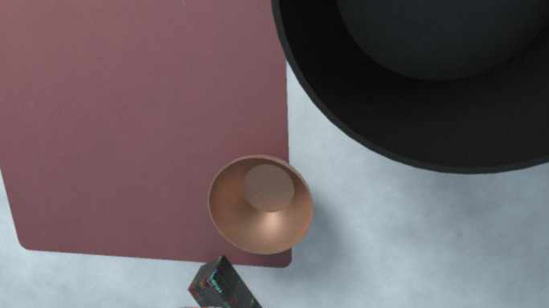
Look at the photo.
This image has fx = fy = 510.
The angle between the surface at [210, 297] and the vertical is 90 deg.
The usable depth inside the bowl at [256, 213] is 4 centimeters.
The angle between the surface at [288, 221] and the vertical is 34 deg.
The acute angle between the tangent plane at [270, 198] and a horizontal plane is 0 deg.
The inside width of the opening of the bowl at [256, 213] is 9 centimeters.
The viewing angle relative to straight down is 22 deg.
